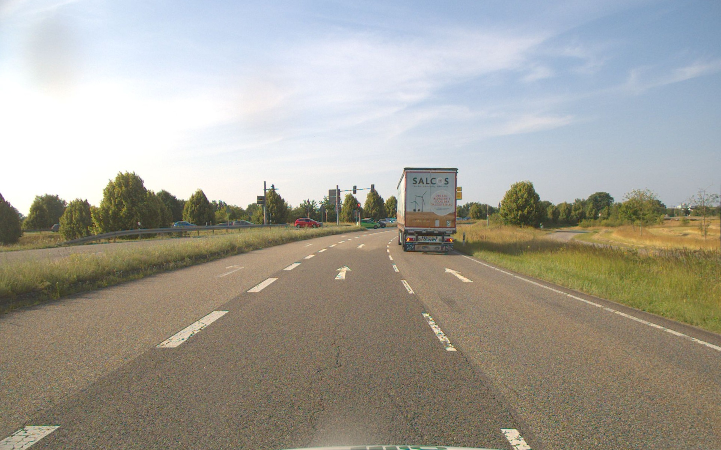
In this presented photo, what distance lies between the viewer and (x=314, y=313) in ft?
33.5

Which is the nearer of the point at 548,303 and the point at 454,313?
the point at 454,313

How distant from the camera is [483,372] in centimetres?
628

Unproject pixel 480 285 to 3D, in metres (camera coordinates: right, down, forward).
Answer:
(2.83, 1.52, 15.12)

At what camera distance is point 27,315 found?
9819 mm

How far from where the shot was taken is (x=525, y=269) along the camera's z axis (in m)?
19.4

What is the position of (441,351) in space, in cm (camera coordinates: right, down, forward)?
(89, 148, 722)

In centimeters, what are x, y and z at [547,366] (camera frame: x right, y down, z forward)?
(196, 151, 658)

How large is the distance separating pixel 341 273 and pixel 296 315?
8.06m

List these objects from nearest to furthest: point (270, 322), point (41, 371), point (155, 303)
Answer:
1. point (41, 371)
2. point (270, 322)
3. point (155, 303)

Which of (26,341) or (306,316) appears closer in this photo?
(26,341)

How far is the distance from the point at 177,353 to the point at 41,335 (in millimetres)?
2331

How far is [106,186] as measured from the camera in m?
50.3

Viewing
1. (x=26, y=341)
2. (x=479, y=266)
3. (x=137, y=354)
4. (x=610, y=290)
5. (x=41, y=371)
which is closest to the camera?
(x=41, y=371)

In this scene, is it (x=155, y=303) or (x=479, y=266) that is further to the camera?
(x=479, y=266)

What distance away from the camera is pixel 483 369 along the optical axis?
252 inches

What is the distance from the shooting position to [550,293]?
13676 millimetres

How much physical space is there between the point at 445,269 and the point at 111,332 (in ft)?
42.6

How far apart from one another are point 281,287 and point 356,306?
3.70m

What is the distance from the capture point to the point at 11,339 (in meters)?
7.77

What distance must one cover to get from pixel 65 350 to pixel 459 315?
5.88 meters

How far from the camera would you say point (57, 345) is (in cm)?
746

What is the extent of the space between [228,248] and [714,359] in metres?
23.4
